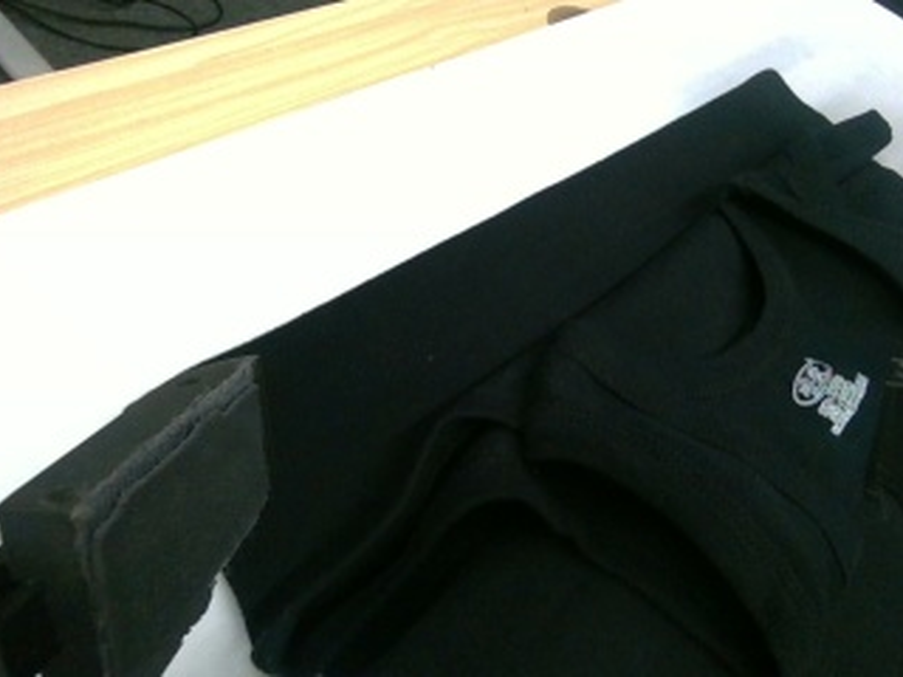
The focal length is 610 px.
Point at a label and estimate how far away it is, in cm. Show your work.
Location: (831, 393)
Edges: (793, 377), (856, 409)
Span in pixels = √((856 - 793)² + (409 - 377)²) = 71 px
Physical span ≈ 2.7 cm
Depth = focal length · physical span / span in pixels = 610 · 2.7 / 71 = 23.2 cm
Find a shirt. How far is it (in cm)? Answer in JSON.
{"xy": [650, 424], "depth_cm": 21.2}
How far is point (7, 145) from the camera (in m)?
0.249
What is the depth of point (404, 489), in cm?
17.3
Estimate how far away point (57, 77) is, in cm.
27.8
